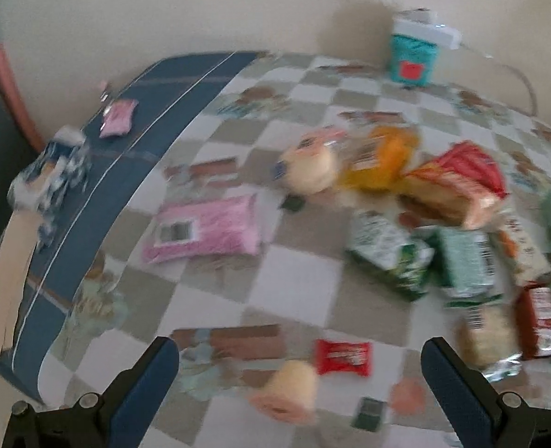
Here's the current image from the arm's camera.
- Could you estimate how far the small red candy located at <341, 357> is from the camera? (Unit: centimetres) Digits only.
= 17.9
- which is nearer, the surface at <267, 80> or the surface at <251, 333>
= surface at <251, 333>
- Measure the surface at <510, 415> to the small red candy located at <341, 357>, straight line. (Unit: centimetres) Digits only.
= 14.4
- closest to cam between the surface at <318, 164> and the surface at <424, 55>?
= surface at <318, 164>
- depth of the surface at <382, 36>
(Unit: centimetres) Digits only.
= 43.4
- What's the distance to the surface at <510, 415> from the camera position? (Unit: centimetres) Digits only.
= 4.2
- Given 48 centimetres, is the surface at <76, 312> nearer the camera than that? (Y/N)
= Y.
